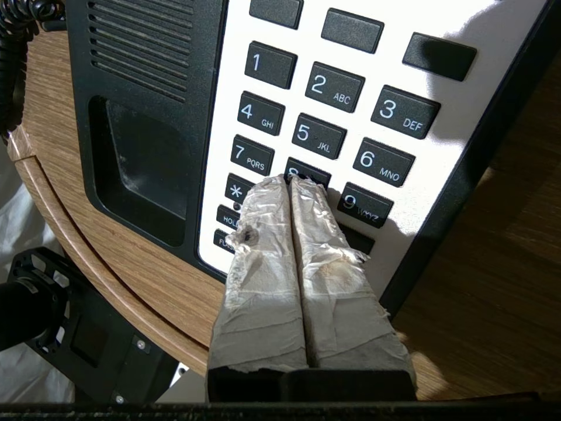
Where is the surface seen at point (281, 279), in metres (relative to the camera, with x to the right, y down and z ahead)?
(0.000, 0.015, 0.083)

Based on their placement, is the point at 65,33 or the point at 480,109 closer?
the point at 480,109

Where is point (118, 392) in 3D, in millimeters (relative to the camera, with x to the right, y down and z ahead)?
(-215, 240, 480)

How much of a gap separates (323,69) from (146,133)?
0.282 feet

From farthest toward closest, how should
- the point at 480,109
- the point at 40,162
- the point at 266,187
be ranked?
the point at 40,162 → the point at 266,187 → the point at 480,109

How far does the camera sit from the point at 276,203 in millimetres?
109

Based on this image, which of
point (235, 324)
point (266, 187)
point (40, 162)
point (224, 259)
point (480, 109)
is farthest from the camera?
point (40, 162)

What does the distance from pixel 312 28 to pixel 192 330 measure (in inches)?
7.55

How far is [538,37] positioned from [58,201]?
10.56 inches

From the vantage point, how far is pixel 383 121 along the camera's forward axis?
10.5 cm

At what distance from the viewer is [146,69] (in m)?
0.134

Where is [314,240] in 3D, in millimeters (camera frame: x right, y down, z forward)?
(8, 8, 97)

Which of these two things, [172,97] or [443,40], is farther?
[172,97]

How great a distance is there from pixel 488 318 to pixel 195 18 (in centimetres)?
15.5

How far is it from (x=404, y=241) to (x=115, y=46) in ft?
0.404

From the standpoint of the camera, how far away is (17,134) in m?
0.235

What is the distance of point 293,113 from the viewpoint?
0.118 meters

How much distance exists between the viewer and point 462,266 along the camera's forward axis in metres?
0.150

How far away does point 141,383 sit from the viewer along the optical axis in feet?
1.540

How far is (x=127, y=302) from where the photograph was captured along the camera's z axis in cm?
24.7

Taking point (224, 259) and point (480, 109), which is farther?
point (224, 259)

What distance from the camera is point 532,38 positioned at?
8.5 centimetres
